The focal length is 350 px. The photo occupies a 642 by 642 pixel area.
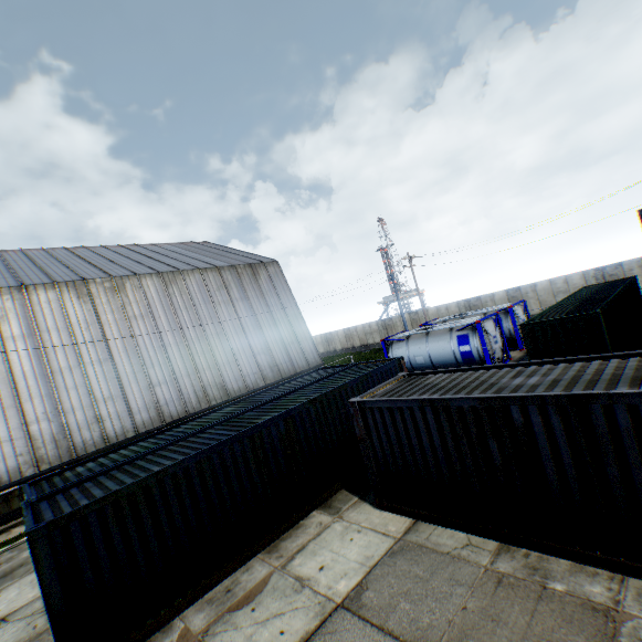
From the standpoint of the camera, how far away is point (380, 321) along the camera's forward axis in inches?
1782

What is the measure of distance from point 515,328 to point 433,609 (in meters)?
20.7

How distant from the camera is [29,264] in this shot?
23283mm

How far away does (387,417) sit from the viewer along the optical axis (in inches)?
341

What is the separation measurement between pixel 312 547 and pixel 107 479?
5295 mm

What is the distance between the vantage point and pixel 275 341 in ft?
88.6

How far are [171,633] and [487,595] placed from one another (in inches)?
241

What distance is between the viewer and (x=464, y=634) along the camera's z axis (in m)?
5.43

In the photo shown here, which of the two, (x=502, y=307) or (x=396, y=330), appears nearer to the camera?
(x=502, y=307)

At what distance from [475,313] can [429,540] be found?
19958 mm

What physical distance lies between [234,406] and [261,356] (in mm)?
11590

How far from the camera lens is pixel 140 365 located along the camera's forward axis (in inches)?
811

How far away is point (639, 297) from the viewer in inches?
821

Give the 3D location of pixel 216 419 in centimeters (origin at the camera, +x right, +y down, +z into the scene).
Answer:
(-378, 355, 1259)

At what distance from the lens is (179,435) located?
11367 mm

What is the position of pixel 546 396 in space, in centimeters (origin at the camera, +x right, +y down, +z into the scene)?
(383, 129, 608)

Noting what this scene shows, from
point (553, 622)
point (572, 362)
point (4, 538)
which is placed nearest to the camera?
point (553, 622)

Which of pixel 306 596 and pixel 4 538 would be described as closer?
pixel 306 596

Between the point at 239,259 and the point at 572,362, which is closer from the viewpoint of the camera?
the point at 572,362

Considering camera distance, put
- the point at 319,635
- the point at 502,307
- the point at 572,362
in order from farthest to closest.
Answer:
the point at 502,307, the point at 572,362, the point at 319,635

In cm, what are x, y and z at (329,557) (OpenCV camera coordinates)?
(19, 541, 802)

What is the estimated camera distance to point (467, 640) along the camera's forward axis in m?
5.33

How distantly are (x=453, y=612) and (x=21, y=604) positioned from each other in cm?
1129
